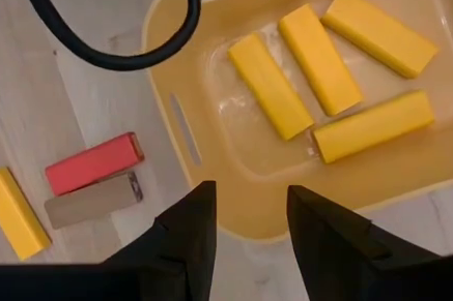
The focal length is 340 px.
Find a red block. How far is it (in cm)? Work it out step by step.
Position in the image: (116, 155)
Edge pixels: (50, 183), (138, 146)
Apparent size = √((138 - 50)² + (183 - 146)²) = 95 px
Actual size ≈ 7.7 cm
Depth = focal length × actual size / apparent size = 340 × 7.7 / 95 = 27.6 cm
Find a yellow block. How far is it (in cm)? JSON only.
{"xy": [1, 192], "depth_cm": 26.8}
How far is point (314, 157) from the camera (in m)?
0.242
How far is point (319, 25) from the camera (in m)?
0.224
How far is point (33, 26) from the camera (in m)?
0.268
